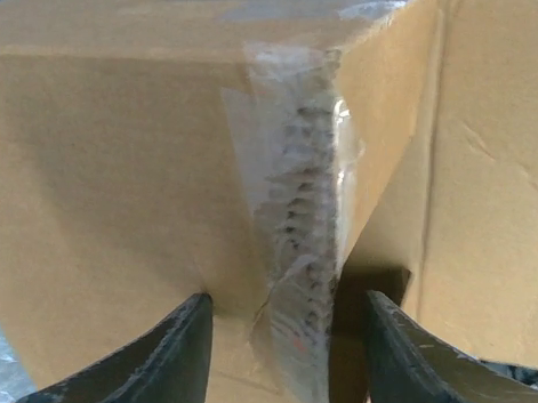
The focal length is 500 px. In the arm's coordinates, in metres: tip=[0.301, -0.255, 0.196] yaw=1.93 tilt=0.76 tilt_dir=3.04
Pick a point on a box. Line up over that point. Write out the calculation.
Box: pixel (175, 137)
Going straight down, the gripper lands at: (285, 300)
Gap right in the picture ≈ -0.034 m
Gap up in the picture ≈ 0.049 m
Picture right, in the arm's axes = (cos(yaw), sin(yaw)) = (cos(1.93), sin(1.93)) = (-0.352, 0.936)
Picture up, in the arm's axes = (-sin(yaw), cos(yaw)) = (-0.936, -0.352)
Move = gap right × picture right + gap up × picture up = -0.034 × (-0.352, 0.936) + 0.049 × (-0.936, -0.352) = (-0.034, -0.049) m
Target = tip + move = (0.301, -0.255) + (-0.034, -0.049) = (0.267, -0.304) m
Length of the move = √((-0.034)² + (-0.049)²) = 0.060 m
Lined up to begin with (within 0.02 m)? 0.060 ≥ 0.02, so no
